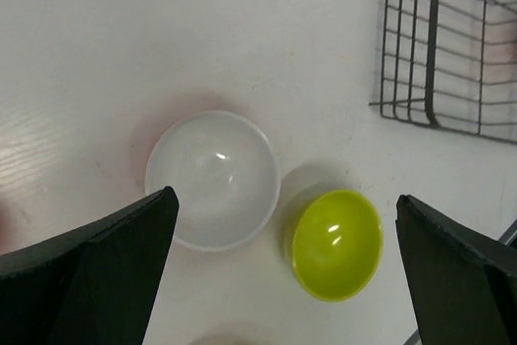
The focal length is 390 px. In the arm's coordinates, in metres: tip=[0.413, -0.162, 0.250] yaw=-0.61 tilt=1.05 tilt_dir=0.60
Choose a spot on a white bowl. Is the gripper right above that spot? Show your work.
White bowl: at (216, 158)
Where the gripper would land: (164, 188)
Offset right in the picture ≈ 0.047 m
Offset up in the picture ≈ 0.028 m
Picture right, in the arm's axes = (cos(yaw), sin(yaw)) = (cos(-0.61), sin(-0.61)) = (0.820, -0.573)
Picture up, in the arm's axes = (-sin(yaw), cos(yaw)) = (0.573, 0.820)
Move = offset right * picture right + offset up * picture up = 0.047 * (0.820, -0.573) + 0.028 * (0.573, 0.820) = (0.055, -0.004) m
New position = tip + move = (0.413, -0.162) + (0.055, -0.004) = (0.468, -0.166) m
Length of the move = sqrt(0.055^2 + (-0.004)^2) = 0.055 m
Lined up (within 0.02 m)? 0.055 >= 0.02, so no
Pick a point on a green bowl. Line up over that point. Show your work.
Green bowl: at (336, 247)
Where the gripper would land: (164, 188)
Offset right in the picture ≈ 0.184 m
Offset up in the picture ≈ -0.066 m
Picture right, in the arm's axes = (cos(yaw), sin(yaw)) = (cos(-0.61), sin(-0.61)) = (0.820, -0.573)
Picture up, in the arm's axes = (-sin(yaw), cos(yaw)) = (0.573, 0.820)
Move = offset right * picture right + offset up * picture up = 0.184 * (0.820, -0.573) + (-0.066) * (0.573, 0.820) = (0.113, -0.160) m
New position = tip + move = (0.413, -0.162) + (0.113, -0.160) = (0.526, -0.322) m
Length of the move = sqrt(0.113^2 + (-0.160)^2) = 0.196 m
Already lined up (within 0.02 m)? 0.196 >= 0.02, so no
